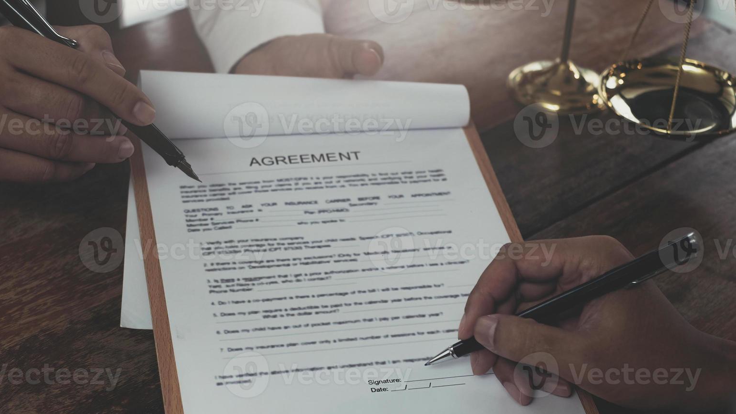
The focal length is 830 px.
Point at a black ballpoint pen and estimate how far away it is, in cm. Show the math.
Location: (596, 287)
Endpoints: (427, 363), (698, 242)
Size in pixels = √((698 − 427)² + (363 − 242)²) = 297 px
Actual size ≈ 13.0 cm
Distance = focal length × actual size ÷ size in pixels = 830 × 13.0 ÷ 297 = 36.3 cm
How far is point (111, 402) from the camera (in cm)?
36.2
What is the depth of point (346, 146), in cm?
47.5
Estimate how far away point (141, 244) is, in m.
0.41
